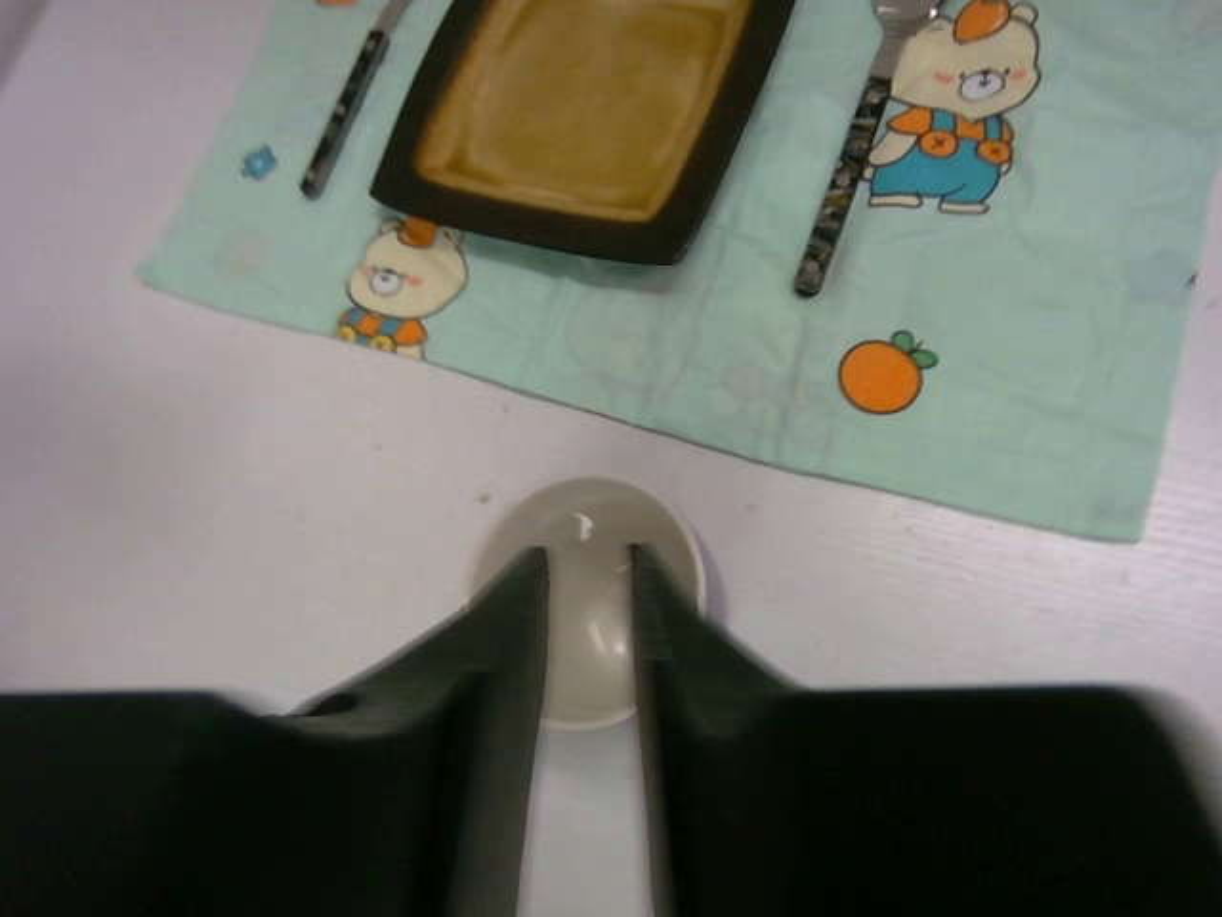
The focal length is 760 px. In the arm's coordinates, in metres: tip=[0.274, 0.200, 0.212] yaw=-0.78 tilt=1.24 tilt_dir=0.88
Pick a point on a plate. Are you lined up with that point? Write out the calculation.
Plate: at (569, 125)
Going straight down, the gripper lands at: (728, 656)
Error right in the picture ≈ -0.064 m
Error up in the picture ≈ 0.282 m
Picture right, in the arm's axes = (cos(yaw), sin(yaw)) = (cos(-0.78), sin(-0.78)) = (0.711, -0.703)
Picture up, in the arm's axes = (-sin(yaw), cos(yaw)) = (0.703, 0.711)
Move = error right * picture right + error up * picture up = -0.064 * (0.711, -0.703) + 0.282 * (0.703, 0.711) = (0.153, 0.245) m
Target = tip + move = (0.274, 0.200) + (0.153, 0.245) = (0.427, 0.445) m
Distance to move = sqrt(0.153^2 + 0.245^2) = 0.289 m
Lined up (within 0.02 m)? 0.289 >= 0.02, so no
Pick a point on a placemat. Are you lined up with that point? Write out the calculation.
Placemat: at (982, 358)
Going straight down, the gripper lands at: (728, 656)
Error right in the picture ≈ 0.118 m
Error up in the picture ≈ 0.118 m
Picture right, in the arm's axes = (cos(yaw), sin(yaw)) = (cos(-0.78), sin(-0.78)) = (0.711, -0.703)
Picture up, in the arm's axes = (-sin(yaw), cos(yaw)) = (0.703, 0.711)
Move = error right * picture right + error up * picture up = 0.118 * (0.711, -0.703) + 0.118 * (0.703, 0.711) = (0.167, 0.001) m
Target = tip + move = (0.274, 0.200) + (0.167, 0.001) = (0.441, 0.201) m
Distance to move = sqrt(0.167^2 + 0.001^2) = 0.167 m
Lined up (within 0.02 m)? 0.167 >= 0.02, so no
